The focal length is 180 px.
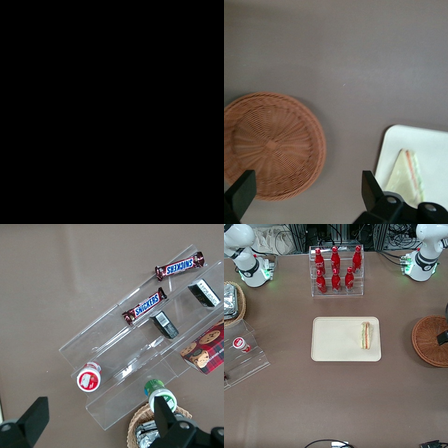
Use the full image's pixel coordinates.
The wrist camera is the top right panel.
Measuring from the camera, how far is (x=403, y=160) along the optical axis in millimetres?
542

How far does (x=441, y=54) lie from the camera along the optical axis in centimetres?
50.1

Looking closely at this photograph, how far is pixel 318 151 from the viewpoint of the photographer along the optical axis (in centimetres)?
46.6

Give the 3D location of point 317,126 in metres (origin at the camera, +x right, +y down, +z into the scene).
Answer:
(-0.046, 0.035, 0.443)

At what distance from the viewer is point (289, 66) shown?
18.32 inches

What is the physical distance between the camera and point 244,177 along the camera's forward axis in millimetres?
128

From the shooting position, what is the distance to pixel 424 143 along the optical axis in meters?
0.539

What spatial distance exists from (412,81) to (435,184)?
325 mm

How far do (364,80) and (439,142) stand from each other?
28.6 cm

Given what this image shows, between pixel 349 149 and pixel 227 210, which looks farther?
pixel 349 149

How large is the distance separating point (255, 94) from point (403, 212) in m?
0.399

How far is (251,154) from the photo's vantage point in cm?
48.3

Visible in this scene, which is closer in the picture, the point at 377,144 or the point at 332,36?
the point at 332,36

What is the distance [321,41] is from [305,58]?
60 millimetres

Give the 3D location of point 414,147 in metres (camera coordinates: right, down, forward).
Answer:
(0.226, 0.105, 0.539)

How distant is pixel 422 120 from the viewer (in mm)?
528

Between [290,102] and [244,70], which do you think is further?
[244,70]
